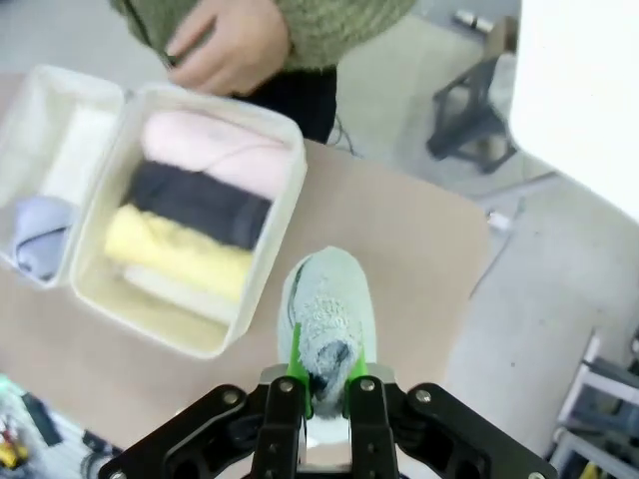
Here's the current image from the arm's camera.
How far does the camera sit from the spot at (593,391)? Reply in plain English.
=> The distance from the camera to the spot at (593,391) is 56.0 inches.
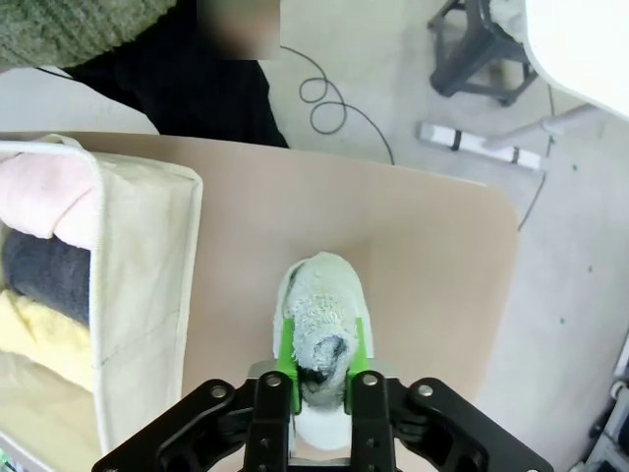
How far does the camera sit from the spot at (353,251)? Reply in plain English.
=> The distance from the camera to the spot at (353,251) is 12.3 inches.
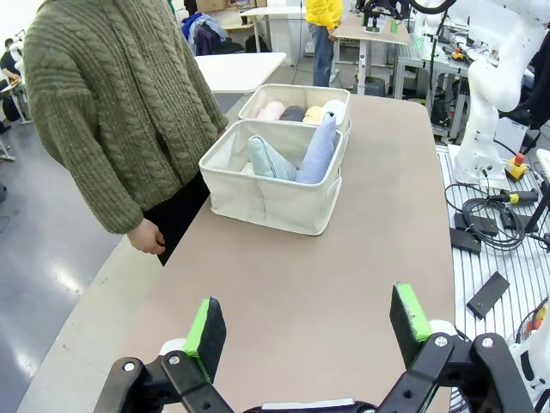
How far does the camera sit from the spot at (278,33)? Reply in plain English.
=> The distance from the camera to the spot at (278,33) is 147.6 inches.
